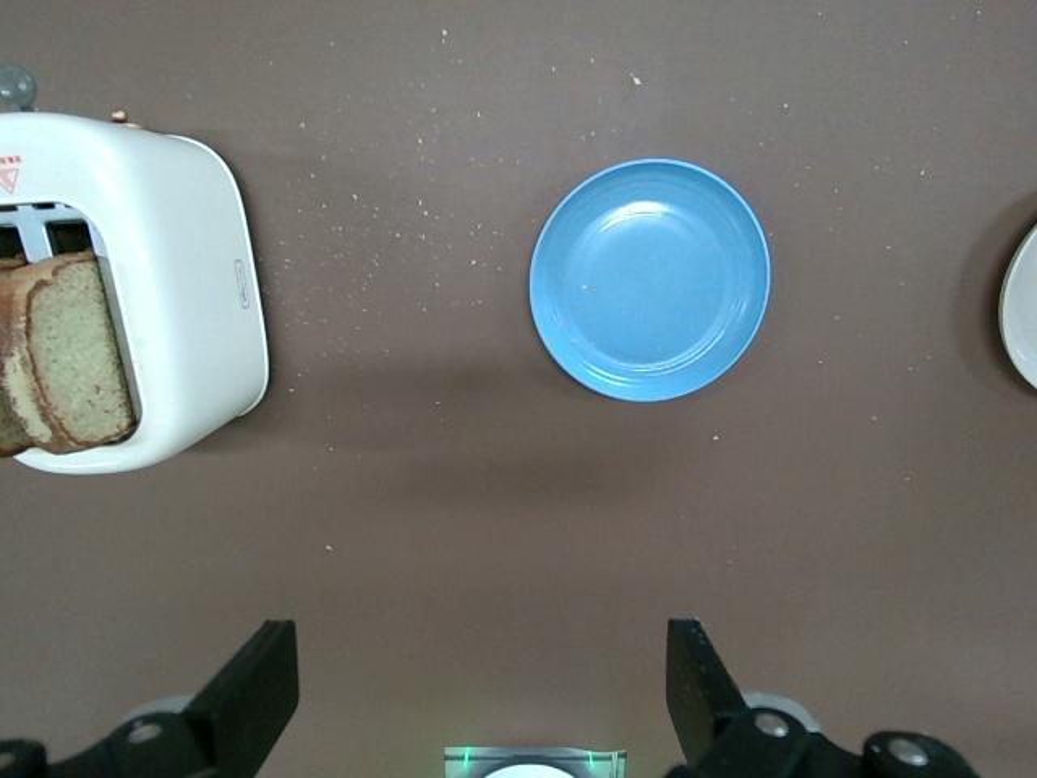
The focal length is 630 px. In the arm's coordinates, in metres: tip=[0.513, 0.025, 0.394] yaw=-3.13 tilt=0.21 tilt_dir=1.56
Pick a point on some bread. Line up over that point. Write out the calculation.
Bread: at (62, 376)
Where the gripper would land: (513, 334)
Gap right in the image ≈ -0.241 m
Gap up in the image ≈ 0.025 m (as if seen from straight overhead; perspective puts the point's pixel below the landing spot)
Image right, in the arm's axes = (cos(yaw), sin(yaw)) = (cos(-3.13), sin(-3.13)) = (-1.000, -0.012)
Image up, in the arm's axes = (-sin(yaw), cos(yaw)) = (0.012, -1.000)
Move = gap right * image right + gap up * image up = -0.241 * (-1.000, -0.012) + 0.025 * (0.012, -1.000) = (0.241, -0.022) m
Goal = tip + move = (0.513, 0.025) + (0.241, -0.022) = (0.754, 0.003) m
Length of the move = sqrt(0.241^2 + (-0.022)^2) = 0.242 m
Lined up to begin with (within 0.02 m)? 0.242 >= 0.02, so no
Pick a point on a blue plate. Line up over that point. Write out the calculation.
Blue plate: at (650, 276)
Where the gripper would land: (513, 334)
Gap right in the image ≈ 0.117 m
Gap up in the image ≈ 0.049 m
Image right, in the arm's axes = (cos(yaw), sin(yaw)) = (cos(-3.13), sin(-3.13)) = (-1.000, -0.012)
Image up, in the arm's axes = (-sin(yaw), cos(yaw)) = (0.012, -1.000)
Move = gap right * image right + gap up * image up = 0.117 * (-1.000, -0.012) + 0.049 * (0.012, -1.000) = (-0.116, -0.050) m
Goal = tip + move = (0.513, 0.025) + (-0.116, -0.050) = (0.397, -0.025) m
Length of the move = sqrt((-0.116)^2 + (-0.050)^2) = 0.126 m
Lined up to begin with (within 0.02 m)? 0.126 >= 0.02, so no
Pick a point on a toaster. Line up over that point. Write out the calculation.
Toaster: at (146, 198)
Where the gripper would land: (513, 334)
Gap right in the image ≈ -0.217 m
Gap up in the image ≈ 0.118 m
Image right, in the arm's axes = (cos(yaw), sin(yaw)) = (cos(-3.13), sin(-3.13)) = (-1.000, -0.012)
Image up, in the arm's axes = (-sin(yaw), cos(yaw)) = (0.012, -1.000)
Move = gap right * image right + gap up * image up = -0.217 * (-1.000, -0.012) + 0.118 * (0.012, -1.000) = (0.218, -0.115) m
Goal = tip + move = (0.513, 0.025) + (0.218, -0.115) = (0.731, -0.090) m
Length of the move = sqrt(0.218^2 + (-0.115)^2) = 0.246 m
Lined up to begin with (within 0.02 m)? 0.246 >= 0.02, so no
